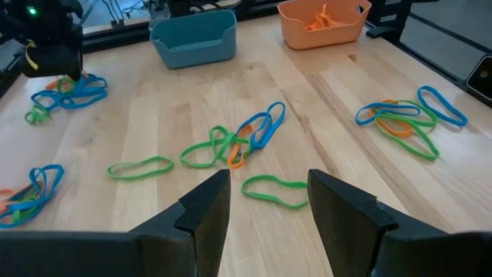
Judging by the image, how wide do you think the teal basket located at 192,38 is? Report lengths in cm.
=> About 14.1 centimetres.
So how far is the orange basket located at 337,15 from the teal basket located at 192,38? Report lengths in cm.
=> About 29.6 centimetres.
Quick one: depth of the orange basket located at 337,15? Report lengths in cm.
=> About 49.5 centimetres.
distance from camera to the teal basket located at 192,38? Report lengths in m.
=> About 0.510 metres.
